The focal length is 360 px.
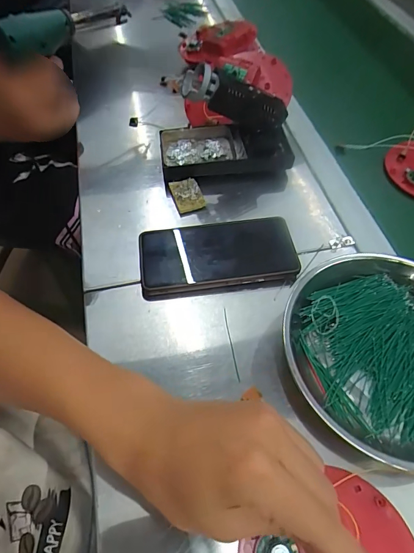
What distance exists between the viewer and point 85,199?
0.719 metres

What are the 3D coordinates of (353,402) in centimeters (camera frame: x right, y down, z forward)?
(12.7, 10.9, 31.5)

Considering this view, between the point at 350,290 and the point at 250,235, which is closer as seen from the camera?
the point at 350,290

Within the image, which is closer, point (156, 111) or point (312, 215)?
point (312, 215)

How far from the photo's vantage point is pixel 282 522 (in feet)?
0.595

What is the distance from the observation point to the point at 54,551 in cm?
32.6

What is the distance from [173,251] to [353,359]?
0.680 feet

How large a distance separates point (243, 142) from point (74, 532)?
46.6 cm

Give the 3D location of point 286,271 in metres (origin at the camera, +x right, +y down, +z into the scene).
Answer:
(0.082, -0.005, 0.377)

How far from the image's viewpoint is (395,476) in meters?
0.281

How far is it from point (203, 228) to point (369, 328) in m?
0.199

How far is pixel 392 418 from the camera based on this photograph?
30.6 centimetres

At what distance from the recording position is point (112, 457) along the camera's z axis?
228mm

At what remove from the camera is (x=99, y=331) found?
350 millimetres

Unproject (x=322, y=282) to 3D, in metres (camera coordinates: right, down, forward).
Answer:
(0.115, 0.006, 0.361)

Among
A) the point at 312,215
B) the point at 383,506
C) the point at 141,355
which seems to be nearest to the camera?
the point at 383,506

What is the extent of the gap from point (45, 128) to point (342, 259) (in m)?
0.419

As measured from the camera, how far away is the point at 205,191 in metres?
0.485

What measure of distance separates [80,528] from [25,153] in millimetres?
622

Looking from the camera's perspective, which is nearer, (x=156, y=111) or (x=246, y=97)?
(x=246, y=97)

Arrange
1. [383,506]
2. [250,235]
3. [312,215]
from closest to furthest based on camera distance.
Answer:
[383,506] < [250,235] < [312,215]

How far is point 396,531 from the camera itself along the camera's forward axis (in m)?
0.261

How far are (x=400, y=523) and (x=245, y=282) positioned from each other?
0.228 meters
